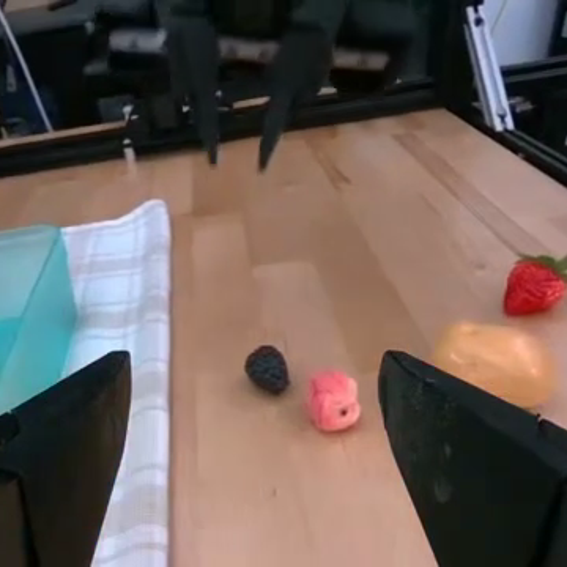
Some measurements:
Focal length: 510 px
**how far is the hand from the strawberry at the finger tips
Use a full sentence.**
The strawberry is located 26.6 centimeters from the end effector's fingertips.

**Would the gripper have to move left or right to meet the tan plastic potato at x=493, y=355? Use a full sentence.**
With respect to the fingers, the tan plastic potato at x=493, y=355 is located on the right.

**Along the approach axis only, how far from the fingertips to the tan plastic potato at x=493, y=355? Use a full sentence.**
The along-axis distance from the fingertips to the tan plastic potato at x=493, y=355 works out to 12.2 centimeters.

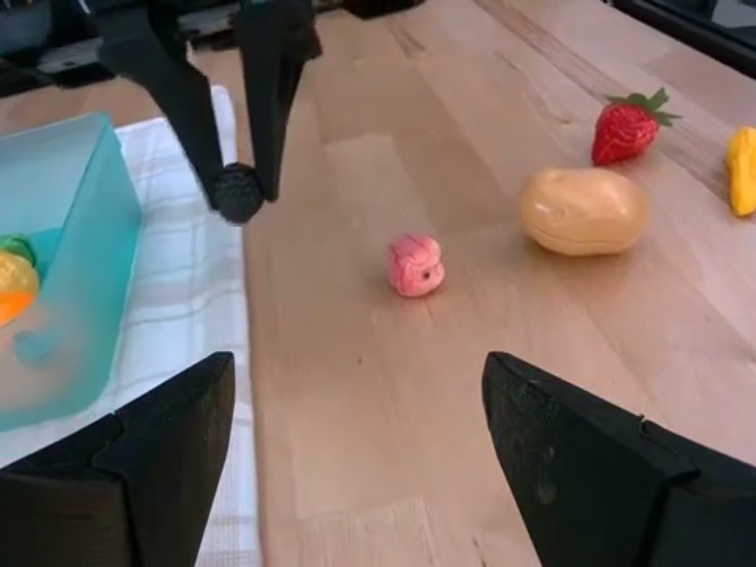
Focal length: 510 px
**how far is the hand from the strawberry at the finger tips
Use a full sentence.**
The strawberry is located 25.9 centimeters from the end effector's fingertips.

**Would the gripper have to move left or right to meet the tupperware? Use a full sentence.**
With respect to the fingers, the tupperware is located on the left.

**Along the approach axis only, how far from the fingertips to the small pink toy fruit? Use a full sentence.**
The along-axis distance from the fingertips to the small pink toy fruit works out to 13.4 centimeters.

